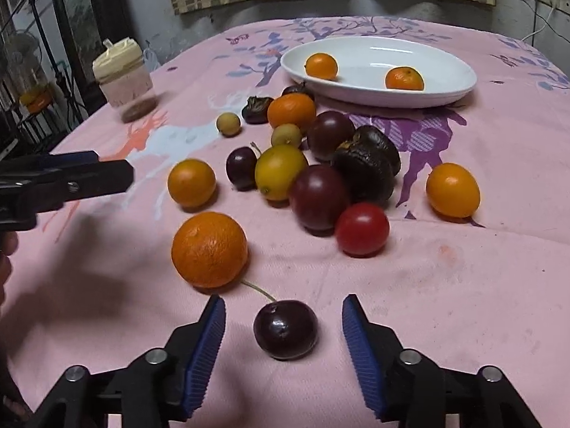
1. To push the big orange near (209, 249) toward the red tomato near (361, 229), should I put my hand on the left or right side of the big orange near (209, 249), as seen from the camera?
left
2. If the photo were rotated 90 degrees clockwise, would the big orange near (209, 249) appear above or below the red tomato near (361, 229)?
above
3. If this photo were flipped upside down, would the big orange near (209, 249) appear above the dark cherry near (285, 330)?
no
